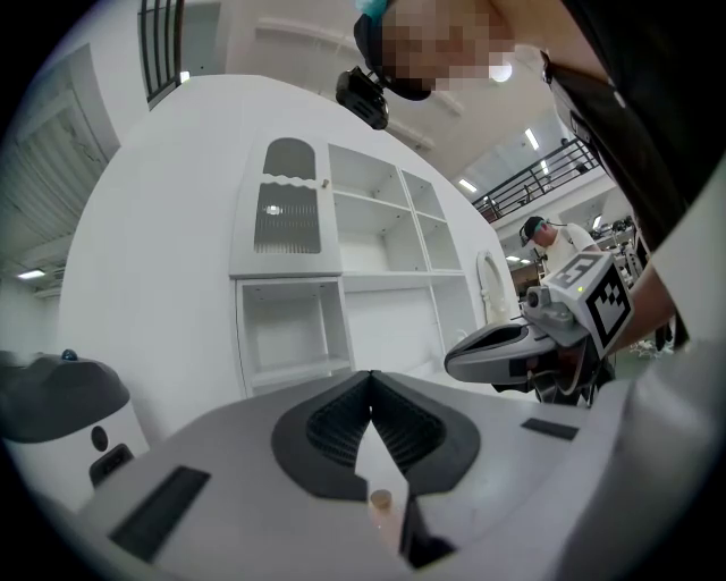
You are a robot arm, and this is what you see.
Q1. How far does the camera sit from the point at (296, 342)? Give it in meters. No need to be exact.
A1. approximately 0.63 meters

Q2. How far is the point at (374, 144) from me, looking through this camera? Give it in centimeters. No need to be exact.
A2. approximately 128 centimeters

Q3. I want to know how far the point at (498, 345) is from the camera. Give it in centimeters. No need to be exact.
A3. approximately 13 centimeters

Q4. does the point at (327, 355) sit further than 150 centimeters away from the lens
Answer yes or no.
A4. no

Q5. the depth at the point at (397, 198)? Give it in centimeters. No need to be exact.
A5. approximately 83 centimeters

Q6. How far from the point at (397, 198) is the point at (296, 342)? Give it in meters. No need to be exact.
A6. approximately 0.83 meters

